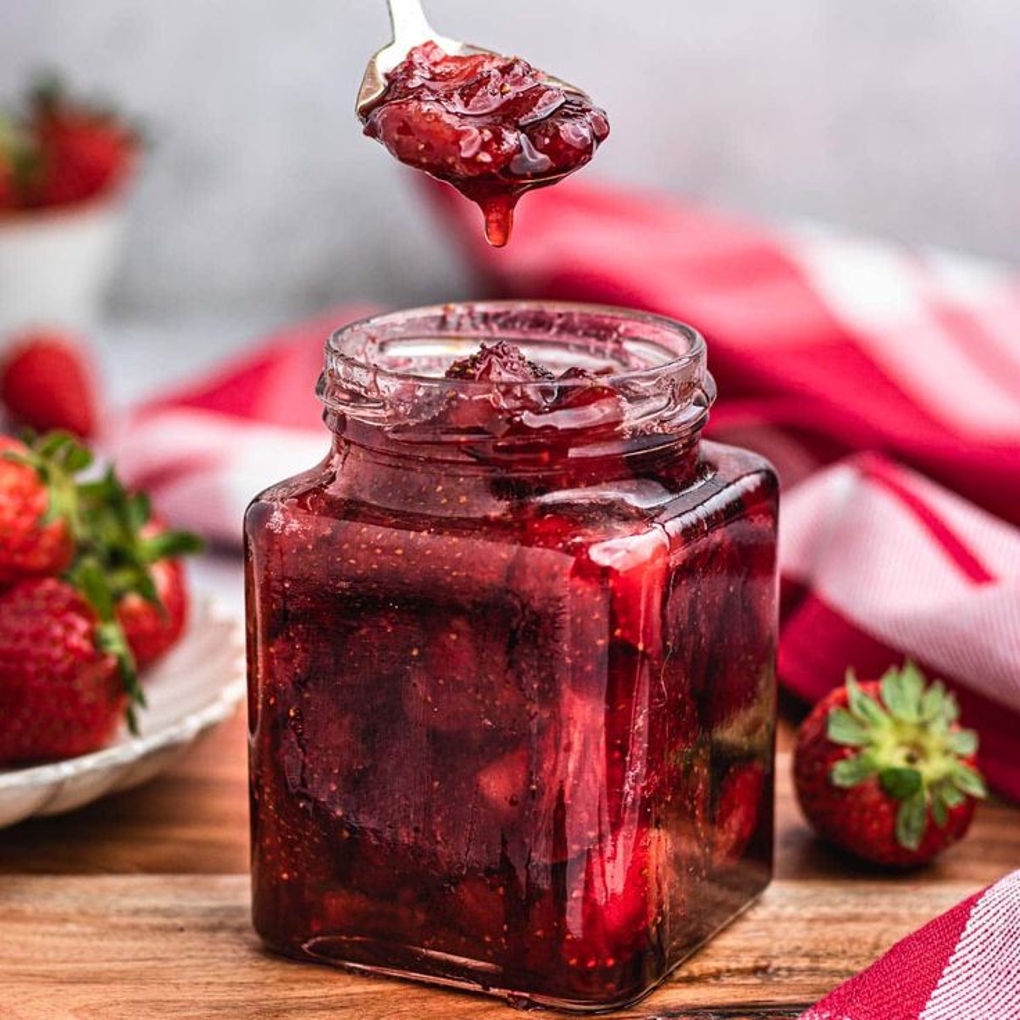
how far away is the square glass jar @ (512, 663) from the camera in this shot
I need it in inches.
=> 15.3 inches.
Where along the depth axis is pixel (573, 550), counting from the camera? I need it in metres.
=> 0.383 metres.
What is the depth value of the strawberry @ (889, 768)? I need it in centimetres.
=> 44.0 centimetres.
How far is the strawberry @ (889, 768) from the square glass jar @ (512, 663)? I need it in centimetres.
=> 8.0 centimetres.
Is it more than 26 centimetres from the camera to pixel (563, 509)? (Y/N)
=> Y.
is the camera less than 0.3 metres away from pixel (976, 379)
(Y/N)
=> N.
